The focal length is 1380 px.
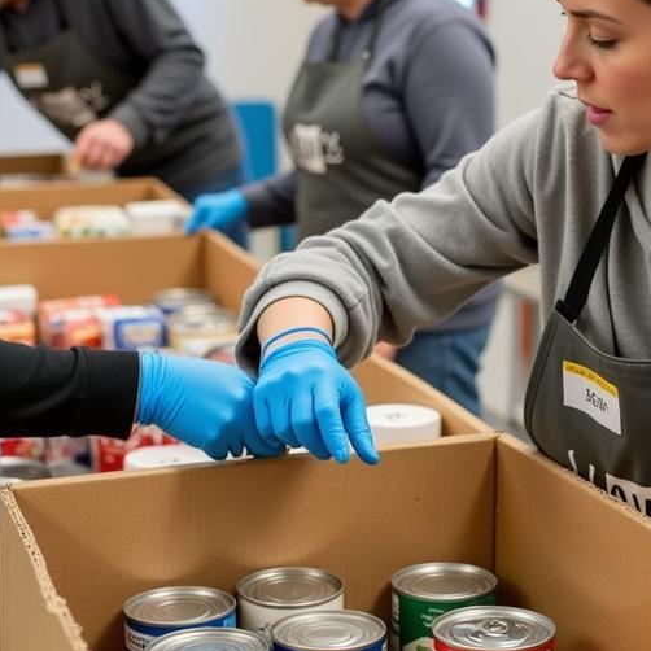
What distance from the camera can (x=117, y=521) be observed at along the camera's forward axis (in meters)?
1.46

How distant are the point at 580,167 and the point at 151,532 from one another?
616mm

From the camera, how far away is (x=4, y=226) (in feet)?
11.4

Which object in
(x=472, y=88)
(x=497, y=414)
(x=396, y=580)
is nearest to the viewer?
(x=396, y=580)

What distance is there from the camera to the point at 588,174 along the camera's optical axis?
1534 millimetres

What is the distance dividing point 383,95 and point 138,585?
177 cm

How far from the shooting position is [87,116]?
13.5 feet

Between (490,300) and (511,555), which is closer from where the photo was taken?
(511,555)

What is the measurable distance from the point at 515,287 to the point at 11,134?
11.0 ft

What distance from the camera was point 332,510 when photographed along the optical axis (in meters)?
1.54

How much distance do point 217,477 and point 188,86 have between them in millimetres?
2570

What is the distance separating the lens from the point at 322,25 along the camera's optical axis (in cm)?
336

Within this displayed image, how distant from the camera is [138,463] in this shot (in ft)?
5.56

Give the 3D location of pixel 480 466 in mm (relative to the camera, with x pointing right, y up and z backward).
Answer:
(177, -161, -1569)

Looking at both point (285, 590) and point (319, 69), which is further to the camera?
point (319, 69)

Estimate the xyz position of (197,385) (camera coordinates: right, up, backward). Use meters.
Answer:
(-0.14, -0.07, -1.59)

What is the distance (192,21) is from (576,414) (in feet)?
20.8

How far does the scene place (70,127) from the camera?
13.8ft

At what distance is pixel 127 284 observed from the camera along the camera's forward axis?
3185 mm

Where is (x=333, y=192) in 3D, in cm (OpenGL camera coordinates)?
(2, 30, -318)

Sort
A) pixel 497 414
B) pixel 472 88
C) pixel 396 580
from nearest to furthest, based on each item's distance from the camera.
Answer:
pixel 396 580 < pixel 472 88 < pixel 497 414

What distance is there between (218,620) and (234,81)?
6.55 meters

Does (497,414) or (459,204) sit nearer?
(459,204)
